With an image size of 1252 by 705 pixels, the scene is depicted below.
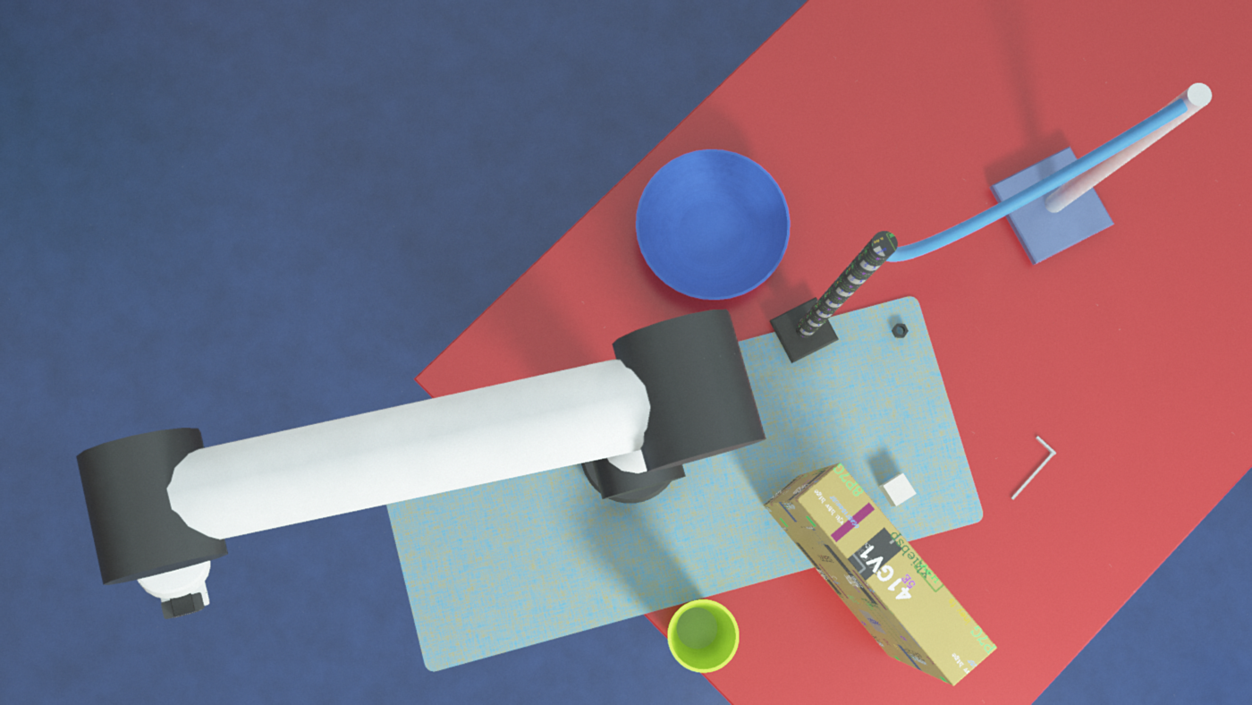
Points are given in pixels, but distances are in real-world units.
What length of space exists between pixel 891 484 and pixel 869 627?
0.529 feet

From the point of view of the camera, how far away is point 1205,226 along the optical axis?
58.15 inches

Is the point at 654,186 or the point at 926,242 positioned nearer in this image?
the point at 926,242

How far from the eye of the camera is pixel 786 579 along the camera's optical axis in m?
1.415

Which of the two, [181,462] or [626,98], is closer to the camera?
[181,462]

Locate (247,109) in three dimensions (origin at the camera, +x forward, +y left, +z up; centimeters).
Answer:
(233.2, 71.3, 45.7)

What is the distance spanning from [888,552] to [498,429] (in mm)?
461

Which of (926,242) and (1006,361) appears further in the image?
(1006,361)

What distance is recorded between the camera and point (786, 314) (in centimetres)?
144.1

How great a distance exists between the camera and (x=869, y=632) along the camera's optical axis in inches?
55.18

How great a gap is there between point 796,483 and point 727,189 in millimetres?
367

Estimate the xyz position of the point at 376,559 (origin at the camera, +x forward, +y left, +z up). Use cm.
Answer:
(221.5, 44.6, -37.0)

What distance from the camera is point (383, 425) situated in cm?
86.5

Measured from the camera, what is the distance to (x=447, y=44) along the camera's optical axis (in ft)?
7.721

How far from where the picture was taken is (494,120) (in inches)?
91.83

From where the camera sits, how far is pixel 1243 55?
59.37 inches

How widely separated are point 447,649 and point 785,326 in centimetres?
53.5
